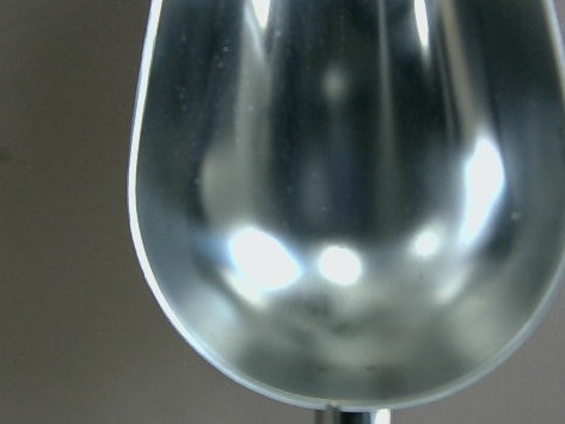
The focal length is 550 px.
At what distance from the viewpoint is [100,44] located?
0.576ft

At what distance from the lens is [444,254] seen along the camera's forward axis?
0.145m

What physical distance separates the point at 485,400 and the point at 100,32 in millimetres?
191

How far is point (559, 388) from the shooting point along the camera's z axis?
211mm

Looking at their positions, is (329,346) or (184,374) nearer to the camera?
(329,346)

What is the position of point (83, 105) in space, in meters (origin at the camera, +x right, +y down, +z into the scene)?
(-0.064, -0.034, 0.180)

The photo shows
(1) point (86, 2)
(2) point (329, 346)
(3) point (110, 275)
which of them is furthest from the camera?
(3) point (110, 275)

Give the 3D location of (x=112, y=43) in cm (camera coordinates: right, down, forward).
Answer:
(-5.3, -5.3, 17.6)

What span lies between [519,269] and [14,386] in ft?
0.591

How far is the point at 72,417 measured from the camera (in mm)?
211

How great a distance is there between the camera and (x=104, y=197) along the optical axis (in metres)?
0.189

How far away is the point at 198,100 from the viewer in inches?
5.69

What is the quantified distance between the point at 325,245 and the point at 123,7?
98mm

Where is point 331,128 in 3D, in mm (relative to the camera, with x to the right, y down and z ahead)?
(13, -22, 148)

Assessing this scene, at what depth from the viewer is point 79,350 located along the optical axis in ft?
0.668

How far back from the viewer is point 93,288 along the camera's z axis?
0.647ft

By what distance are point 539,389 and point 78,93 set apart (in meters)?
0.199

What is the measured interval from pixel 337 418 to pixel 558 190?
97mm

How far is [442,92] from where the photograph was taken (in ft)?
0.487

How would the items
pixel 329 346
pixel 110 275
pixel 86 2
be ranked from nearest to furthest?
pixel 329 346, pixel 86 2, pixel 110 275

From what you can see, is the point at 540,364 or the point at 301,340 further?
the point at 540,364

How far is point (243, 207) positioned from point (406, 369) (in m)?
0.057
